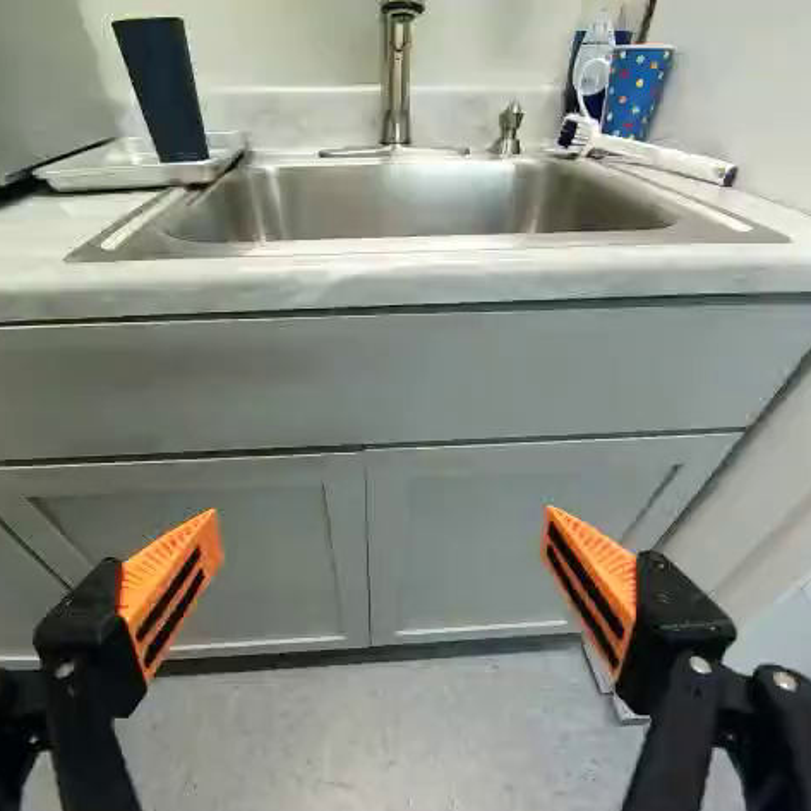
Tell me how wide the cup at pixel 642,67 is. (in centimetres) My estimate is 7.7 centimetres.
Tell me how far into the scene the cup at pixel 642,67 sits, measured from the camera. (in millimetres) The camera is 597 millimetres from the cup at pixel 642,67.
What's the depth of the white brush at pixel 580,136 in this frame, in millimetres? About 643 millimetres from the camera.
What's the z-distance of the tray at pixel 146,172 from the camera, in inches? Approximately 20.4 inches.
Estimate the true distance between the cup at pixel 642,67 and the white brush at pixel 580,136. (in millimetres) 116 millimetres
